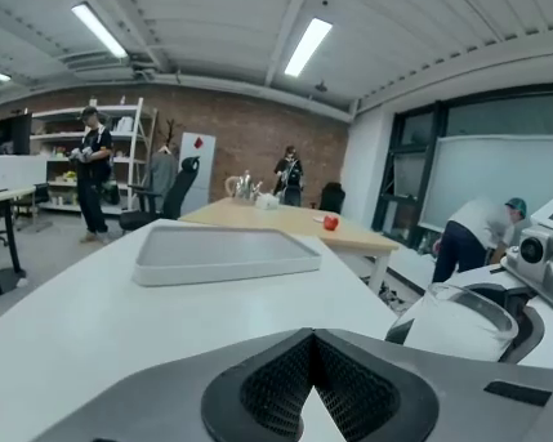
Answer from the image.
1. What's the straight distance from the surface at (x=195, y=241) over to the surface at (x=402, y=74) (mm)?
It comes to 3317 mm.
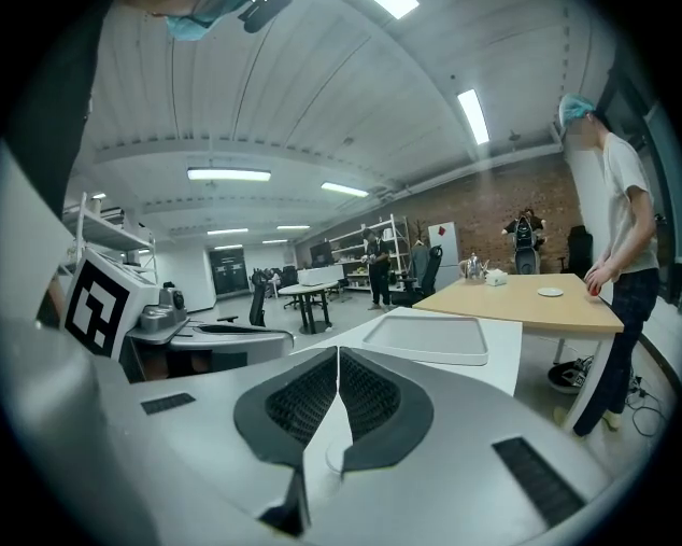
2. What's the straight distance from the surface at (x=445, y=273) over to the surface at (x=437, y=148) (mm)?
It comes to 2397 mm.
